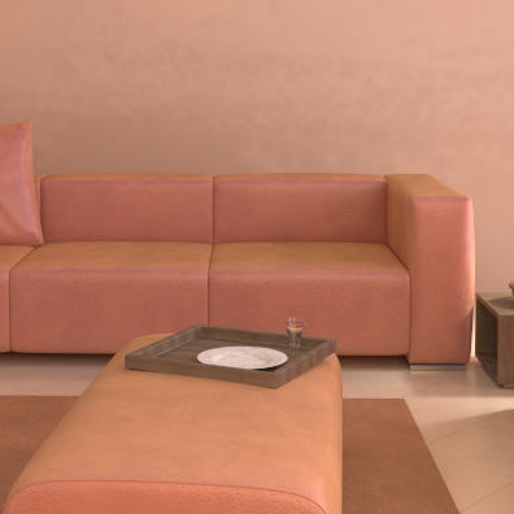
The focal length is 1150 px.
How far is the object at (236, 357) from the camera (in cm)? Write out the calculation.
Opposite edges: (196, 357), (288, 357)
Actual size ≈ 24.3 cm
Size in pixels = 288 − 196 = 92 px
Depth = focal length × actual size ÷ size in pixels = 1150 × 24.3 ÷ 92 = 303.8 cm
